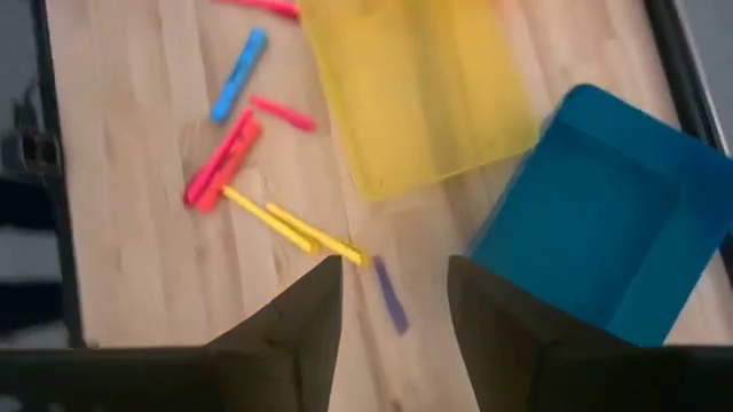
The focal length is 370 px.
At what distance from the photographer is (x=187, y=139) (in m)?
0.449

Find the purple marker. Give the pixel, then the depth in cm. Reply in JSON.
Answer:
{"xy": [389, 294], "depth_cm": 41.5}

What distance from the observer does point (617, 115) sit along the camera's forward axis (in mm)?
369

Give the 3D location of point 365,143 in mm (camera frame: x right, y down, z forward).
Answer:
(3, -75, 433)

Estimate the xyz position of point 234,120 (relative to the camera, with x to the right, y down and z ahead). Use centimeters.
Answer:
(-15.5, -10.5, 44.6)

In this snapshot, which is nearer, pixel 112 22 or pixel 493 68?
pixel 493 68

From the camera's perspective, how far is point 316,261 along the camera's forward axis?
0.424m

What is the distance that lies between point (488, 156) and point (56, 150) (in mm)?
518

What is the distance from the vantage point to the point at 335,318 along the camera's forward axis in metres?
0.090

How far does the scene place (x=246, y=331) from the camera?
0.062 metres

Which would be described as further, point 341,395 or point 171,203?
point 171,203

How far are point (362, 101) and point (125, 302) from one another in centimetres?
36.9

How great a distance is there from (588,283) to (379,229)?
0.236m

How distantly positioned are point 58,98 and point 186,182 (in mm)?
206

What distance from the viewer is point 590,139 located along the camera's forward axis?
0.416 meters

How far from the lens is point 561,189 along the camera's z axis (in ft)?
1.356

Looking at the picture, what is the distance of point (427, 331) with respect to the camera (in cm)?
40.9
